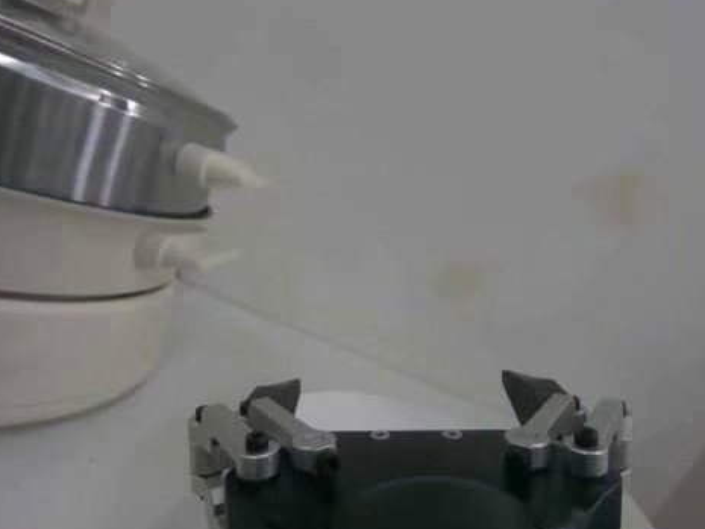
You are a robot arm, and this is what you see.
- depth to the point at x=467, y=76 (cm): 60.9
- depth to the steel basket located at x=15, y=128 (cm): 25.0
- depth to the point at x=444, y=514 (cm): 12.2
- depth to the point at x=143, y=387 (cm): 41.5
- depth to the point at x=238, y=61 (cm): 66.5
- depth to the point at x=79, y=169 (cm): 27.6
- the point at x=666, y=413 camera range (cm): 63.5
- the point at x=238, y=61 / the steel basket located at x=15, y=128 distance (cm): 46.1
